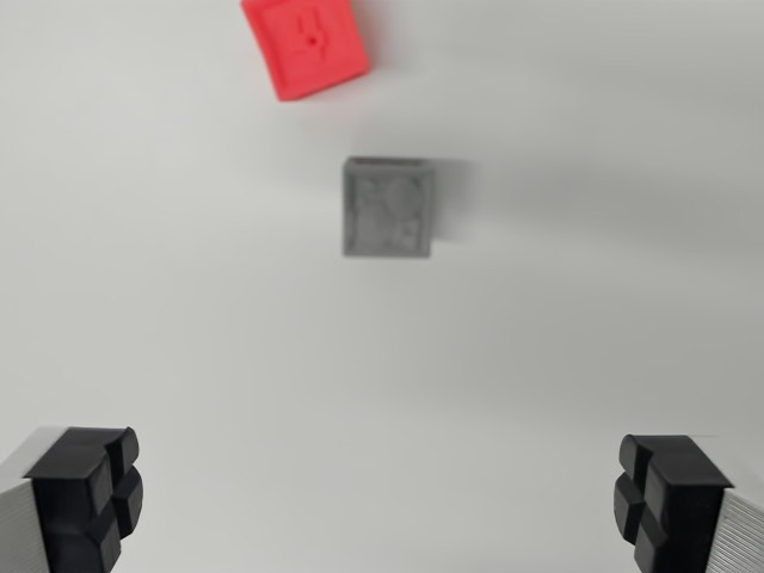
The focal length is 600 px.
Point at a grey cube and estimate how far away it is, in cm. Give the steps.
Location: (388, 191)
Edges: (344, 207), (432, 207)
Span in pixels = 432 − 344 = 88 px
Physical span ≈ 5.2 cm
Distance from the camera = focal length × physical span ÷ span in pixels = 600 × 5.2 ÷ 88 = 35.5 cm
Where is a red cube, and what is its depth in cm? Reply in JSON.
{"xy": [308, 38], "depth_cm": 33.1}
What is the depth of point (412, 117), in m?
0.389
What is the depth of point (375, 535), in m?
0.477
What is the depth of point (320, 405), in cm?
44.7
